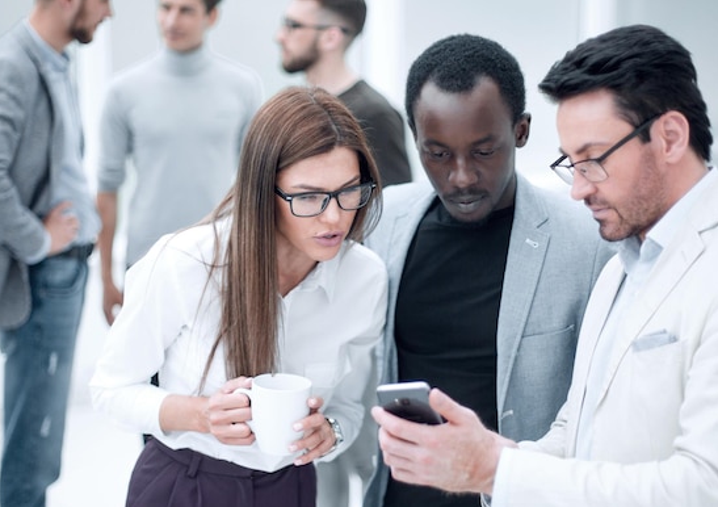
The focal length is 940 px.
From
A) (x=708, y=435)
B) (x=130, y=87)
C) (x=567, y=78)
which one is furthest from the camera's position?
(x=130, y=87)

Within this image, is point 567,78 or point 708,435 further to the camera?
point 567,78

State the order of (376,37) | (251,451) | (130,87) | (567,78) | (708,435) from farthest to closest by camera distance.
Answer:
(376,37) > (130,87) > (251,451) > (567,78) > (708,435)

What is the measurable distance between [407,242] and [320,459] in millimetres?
435

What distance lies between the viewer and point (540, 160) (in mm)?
5567

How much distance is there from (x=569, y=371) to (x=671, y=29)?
375 cm

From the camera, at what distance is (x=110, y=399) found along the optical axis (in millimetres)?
1562

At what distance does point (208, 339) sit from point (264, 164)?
303 mm

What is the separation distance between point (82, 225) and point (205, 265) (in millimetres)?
1386

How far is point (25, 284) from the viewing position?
8.58 feet

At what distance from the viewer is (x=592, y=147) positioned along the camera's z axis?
1.30 metres

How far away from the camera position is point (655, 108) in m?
1.26

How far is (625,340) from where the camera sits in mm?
1239

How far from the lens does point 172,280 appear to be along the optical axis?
4.98 ft

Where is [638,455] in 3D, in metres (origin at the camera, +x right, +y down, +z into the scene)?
(0.36, 0.26, 1.20)

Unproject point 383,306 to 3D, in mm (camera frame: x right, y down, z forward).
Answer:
(45, 96, 1690)

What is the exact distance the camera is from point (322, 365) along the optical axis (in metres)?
1.62

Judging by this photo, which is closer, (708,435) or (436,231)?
(708,435)

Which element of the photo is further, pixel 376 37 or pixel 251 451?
pixel 376 37

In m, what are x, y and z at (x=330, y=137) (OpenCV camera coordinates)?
(-0.05, -0.19, 1.53)

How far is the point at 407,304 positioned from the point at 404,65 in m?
3.52

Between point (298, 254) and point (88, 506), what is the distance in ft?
6.92

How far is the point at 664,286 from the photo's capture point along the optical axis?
1213mm
